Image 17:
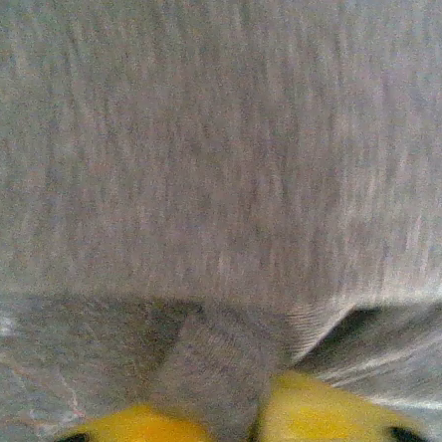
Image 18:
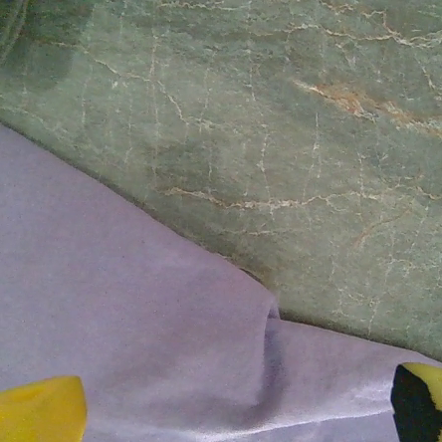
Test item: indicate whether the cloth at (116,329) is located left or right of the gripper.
Left
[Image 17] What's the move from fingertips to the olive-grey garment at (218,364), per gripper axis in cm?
0.4 cm left, 1.1 cm up, 0.5 cm back
